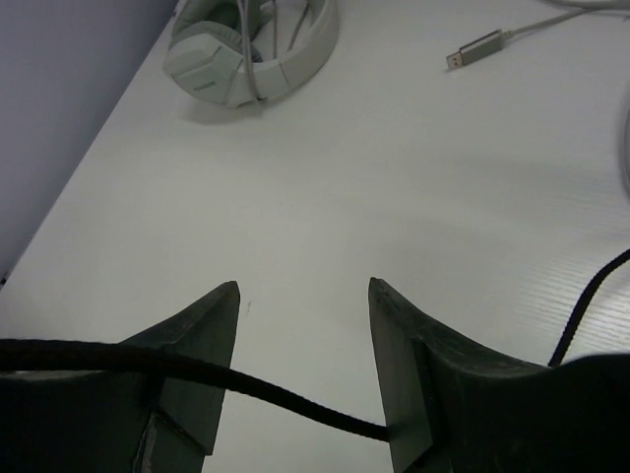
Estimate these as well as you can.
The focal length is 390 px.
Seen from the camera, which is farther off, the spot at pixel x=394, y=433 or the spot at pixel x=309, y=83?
The spot at pixel x=309, y=83
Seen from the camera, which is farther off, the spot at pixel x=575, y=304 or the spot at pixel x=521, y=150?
The spot at pixel x=521, y=150
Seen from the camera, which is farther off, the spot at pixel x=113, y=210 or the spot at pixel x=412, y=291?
The spot at pixel x=113, y=210
